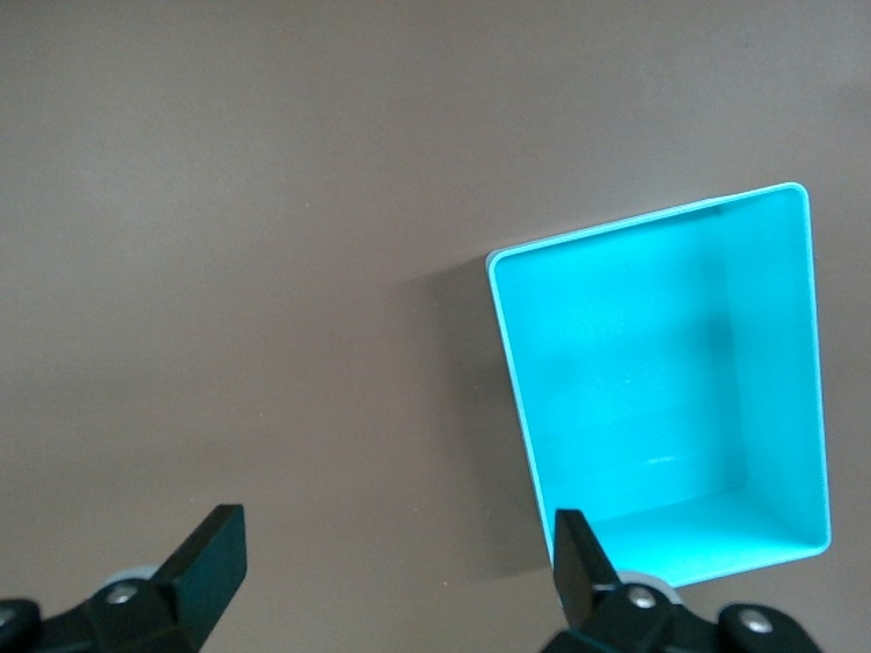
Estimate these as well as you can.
Aligning the claw with the turquoise bin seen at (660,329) in the end effector's frame takes 9.0 inches right and 0.7 inches up.
Moving straight along its axis, the tool tip reaches the level of the turquoise bin after 13.6 inches.
